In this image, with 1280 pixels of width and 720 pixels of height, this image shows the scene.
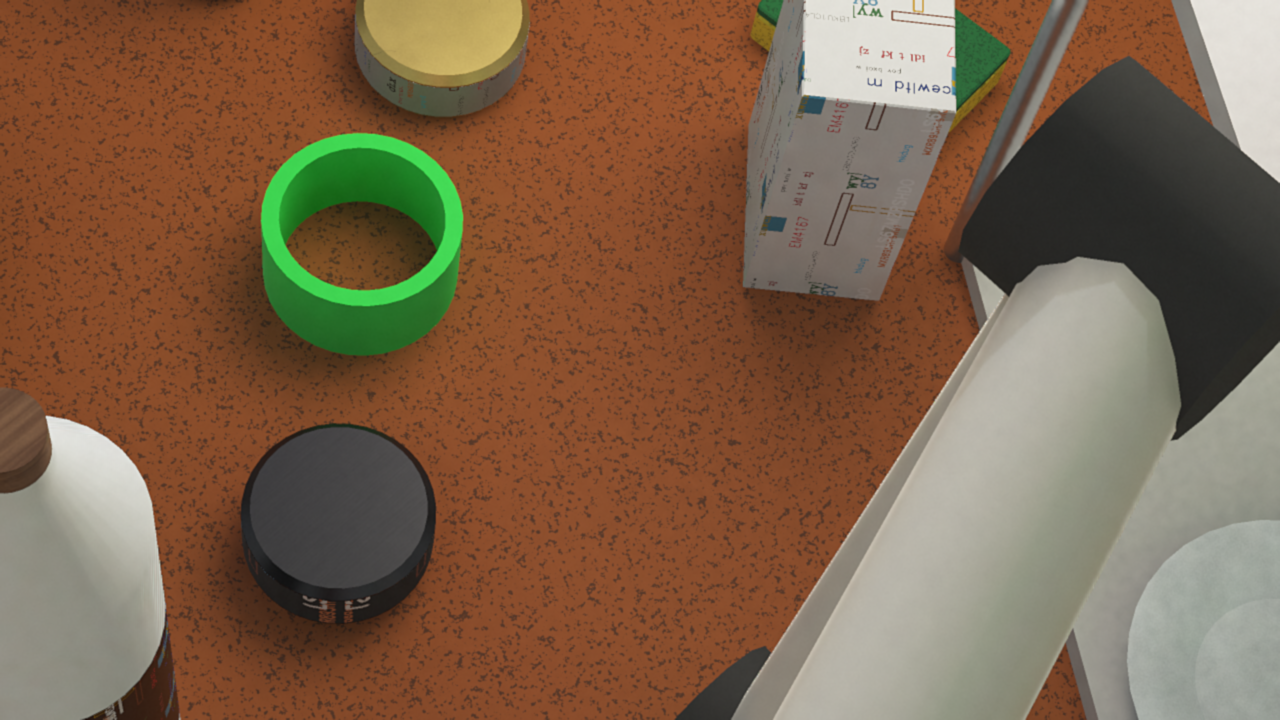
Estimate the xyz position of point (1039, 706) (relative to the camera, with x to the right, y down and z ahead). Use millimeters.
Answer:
(179, 155, 1131)

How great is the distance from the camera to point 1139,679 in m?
1.111

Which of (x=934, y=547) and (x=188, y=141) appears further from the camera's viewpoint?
(x=188, y=141)

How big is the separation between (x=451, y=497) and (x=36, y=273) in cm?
22.3

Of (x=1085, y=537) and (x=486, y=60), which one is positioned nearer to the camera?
(x=1085, y=537)

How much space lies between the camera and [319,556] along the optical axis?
3.565 ft

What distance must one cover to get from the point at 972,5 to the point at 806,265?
0.204 m

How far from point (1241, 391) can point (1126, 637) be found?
14.5 cm

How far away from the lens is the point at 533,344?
118.7 cm

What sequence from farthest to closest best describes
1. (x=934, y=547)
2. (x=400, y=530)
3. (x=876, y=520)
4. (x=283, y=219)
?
(x=283, y=219) > (x=400, y=530) > (x=876, y=520) > (x=934, y=547)

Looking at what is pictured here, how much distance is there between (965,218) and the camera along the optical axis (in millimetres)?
1202

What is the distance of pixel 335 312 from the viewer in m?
1.139

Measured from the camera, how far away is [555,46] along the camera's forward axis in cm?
126.7

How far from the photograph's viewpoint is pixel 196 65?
4.058ft

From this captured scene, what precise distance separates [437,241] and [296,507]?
166mm

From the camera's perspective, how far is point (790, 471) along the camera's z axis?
1.171 metres

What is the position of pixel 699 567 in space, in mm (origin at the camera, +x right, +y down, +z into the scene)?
(27, 94, 1143)
